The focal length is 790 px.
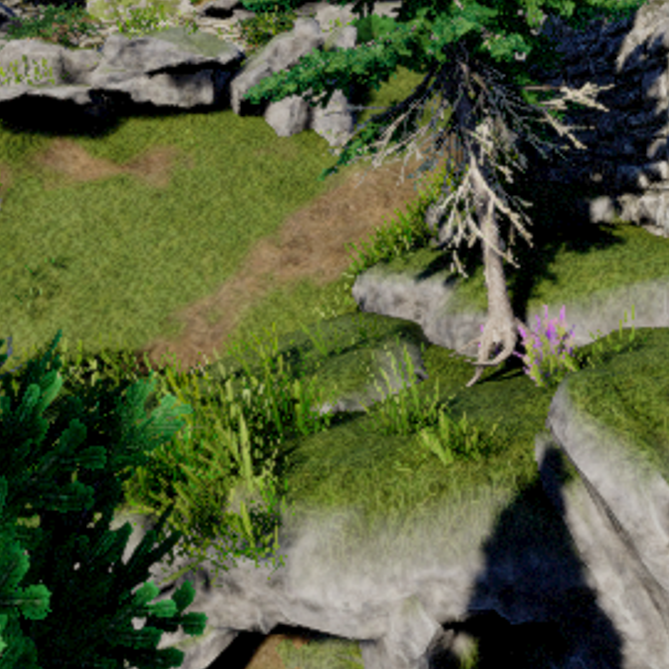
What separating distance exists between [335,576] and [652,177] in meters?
7.00

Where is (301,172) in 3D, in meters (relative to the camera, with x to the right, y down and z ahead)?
(-0.69, -3.64, 17.80)

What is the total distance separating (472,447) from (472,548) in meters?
0.91

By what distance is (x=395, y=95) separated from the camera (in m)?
20.7

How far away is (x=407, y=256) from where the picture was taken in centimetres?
1305

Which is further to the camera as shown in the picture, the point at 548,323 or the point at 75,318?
the point at 75,318

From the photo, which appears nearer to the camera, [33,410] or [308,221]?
[33,410]

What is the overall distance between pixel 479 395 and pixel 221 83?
44.3 ft

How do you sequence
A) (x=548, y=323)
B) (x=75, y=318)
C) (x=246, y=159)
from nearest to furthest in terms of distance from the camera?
(x=548, y=323)
(x=75, y=318)
(x=246, y=159)

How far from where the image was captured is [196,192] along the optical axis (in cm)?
1735

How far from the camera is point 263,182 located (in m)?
17.6

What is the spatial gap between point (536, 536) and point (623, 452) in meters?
0.89

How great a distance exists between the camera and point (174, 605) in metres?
1.93

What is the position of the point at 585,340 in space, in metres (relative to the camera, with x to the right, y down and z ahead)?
(3.02, 0.08, 9.31)

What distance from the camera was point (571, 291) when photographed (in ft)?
31.8

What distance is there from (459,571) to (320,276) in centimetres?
943

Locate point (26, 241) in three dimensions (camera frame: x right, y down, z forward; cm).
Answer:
(-561, -193, 1656)

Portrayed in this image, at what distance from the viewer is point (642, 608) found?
18.3 feet

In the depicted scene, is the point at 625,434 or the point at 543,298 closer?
the point at 625,434

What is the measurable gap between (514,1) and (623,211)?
163 inches

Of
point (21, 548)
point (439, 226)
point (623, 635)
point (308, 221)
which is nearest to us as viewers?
point (21, 548)

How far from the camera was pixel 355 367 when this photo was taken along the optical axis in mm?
9980

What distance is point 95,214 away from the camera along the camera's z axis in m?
17.0
